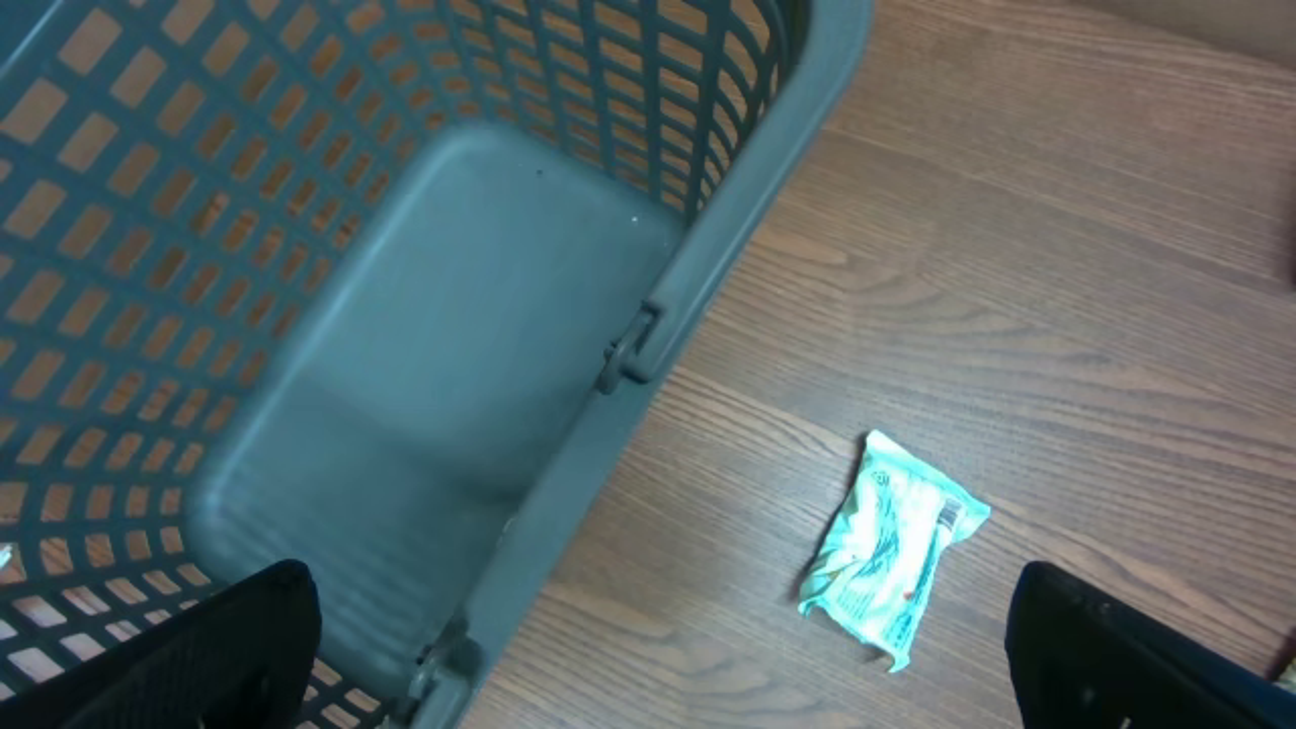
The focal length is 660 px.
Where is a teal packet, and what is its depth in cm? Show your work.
Pixel: (906, 513)
Endpoints: (844, 629), (932, 469)
Size in the image = sqrt((932 - 844)^2 + (629 - 469)^2) = 183 px
Actual size: about 11.4 cm
Depth = focal length * actual size / size in the image = 660 * 11.4 / 183 = 41.1 cm
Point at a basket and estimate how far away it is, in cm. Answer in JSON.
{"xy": [379, 215], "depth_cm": 46.7}
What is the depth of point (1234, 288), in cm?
44.3
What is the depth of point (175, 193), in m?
0.33
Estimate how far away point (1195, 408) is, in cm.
43.0
